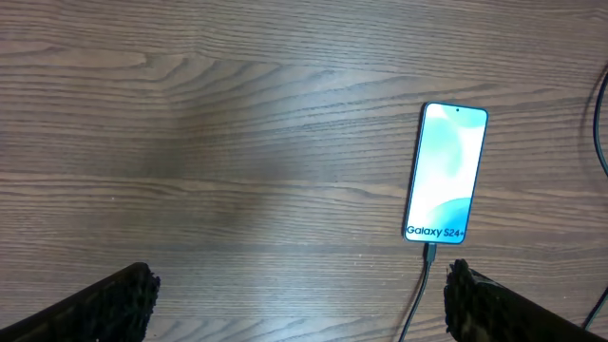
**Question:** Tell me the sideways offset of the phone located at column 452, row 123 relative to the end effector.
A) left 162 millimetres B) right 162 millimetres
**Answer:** B

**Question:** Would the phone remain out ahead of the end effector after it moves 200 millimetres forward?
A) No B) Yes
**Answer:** B

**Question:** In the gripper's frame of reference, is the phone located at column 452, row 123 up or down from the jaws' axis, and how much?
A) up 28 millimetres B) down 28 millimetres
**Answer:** B

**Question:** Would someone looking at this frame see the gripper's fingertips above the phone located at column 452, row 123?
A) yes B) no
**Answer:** B

